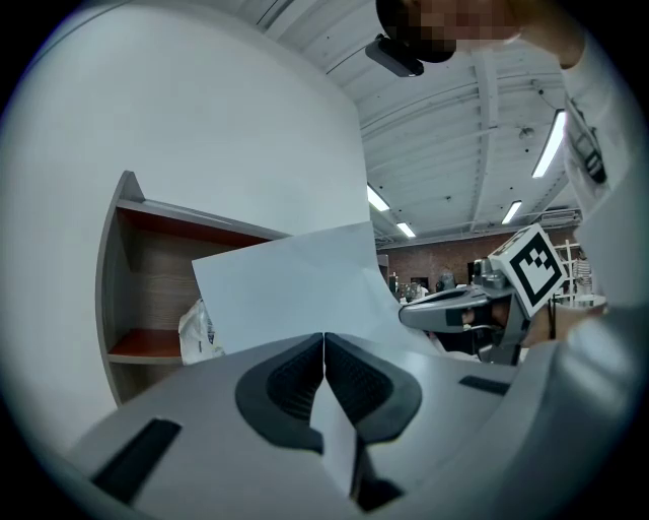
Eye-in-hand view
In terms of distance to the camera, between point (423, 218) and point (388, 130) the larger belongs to point (423, 218).
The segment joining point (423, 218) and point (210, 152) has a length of 435 centimeters.
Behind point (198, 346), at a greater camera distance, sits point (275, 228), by 28 centimeters.
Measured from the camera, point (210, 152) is 29 centimeters away.
